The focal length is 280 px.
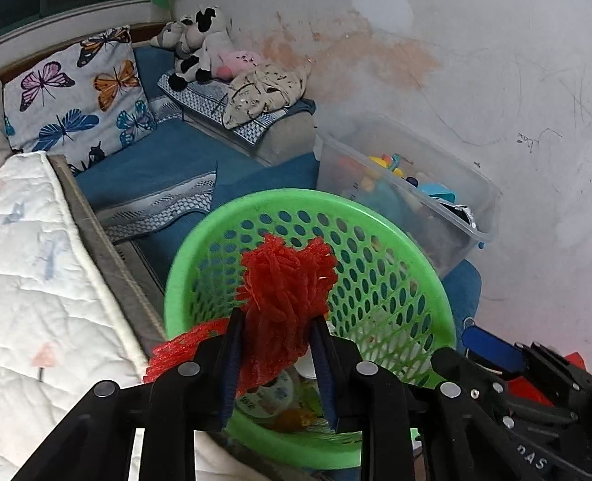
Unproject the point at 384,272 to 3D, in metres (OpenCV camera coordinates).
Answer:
(0.109, 0.039, 0.331)

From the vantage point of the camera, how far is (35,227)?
214 millimetres

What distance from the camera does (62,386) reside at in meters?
0.13

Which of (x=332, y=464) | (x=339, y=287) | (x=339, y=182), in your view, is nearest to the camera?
(x=332, y=464)

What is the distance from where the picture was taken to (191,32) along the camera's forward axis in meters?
0.85

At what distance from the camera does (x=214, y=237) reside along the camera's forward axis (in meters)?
0.25

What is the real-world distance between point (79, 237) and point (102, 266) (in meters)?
0.04

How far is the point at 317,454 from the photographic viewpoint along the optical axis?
143 mm

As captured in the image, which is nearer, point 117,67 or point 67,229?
point 67,229

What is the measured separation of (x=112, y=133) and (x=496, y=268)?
54.56 inches

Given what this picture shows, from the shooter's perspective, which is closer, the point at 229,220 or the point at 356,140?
the point at 229,220

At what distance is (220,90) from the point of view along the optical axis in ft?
2.92

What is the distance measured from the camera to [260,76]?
32.43 inches

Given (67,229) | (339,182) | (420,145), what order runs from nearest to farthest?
(67,229) < (339,182) < (420,145)

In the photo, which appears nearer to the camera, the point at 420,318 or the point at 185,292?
the point at 185,292

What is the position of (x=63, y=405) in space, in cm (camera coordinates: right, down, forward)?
(-15.9, 11.5, 12.0)

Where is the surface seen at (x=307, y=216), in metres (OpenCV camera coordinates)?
(0.013, -0.027, 0.326)

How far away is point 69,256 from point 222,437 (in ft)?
0.69

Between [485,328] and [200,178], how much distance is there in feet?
3.59

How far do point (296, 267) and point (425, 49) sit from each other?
0.78 meters

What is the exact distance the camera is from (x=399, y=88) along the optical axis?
2.263 feet

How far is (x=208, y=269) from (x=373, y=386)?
219 mm

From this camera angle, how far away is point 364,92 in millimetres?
770
